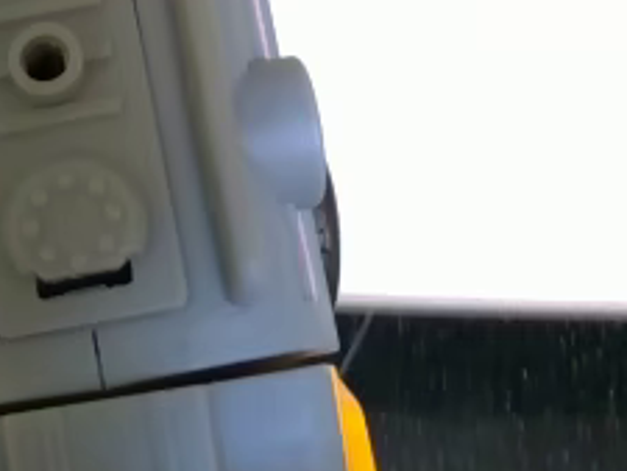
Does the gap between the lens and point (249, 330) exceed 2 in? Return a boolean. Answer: true
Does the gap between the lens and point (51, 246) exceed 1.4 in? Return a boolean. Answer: true
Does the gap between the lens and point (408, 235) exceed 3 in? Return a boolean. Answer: true
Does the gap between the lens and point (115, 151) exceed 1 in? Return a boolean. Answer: true
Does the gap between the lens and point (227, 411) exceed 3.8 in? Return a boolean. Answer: false
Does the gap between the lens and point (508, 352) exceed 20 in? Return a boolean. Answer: false
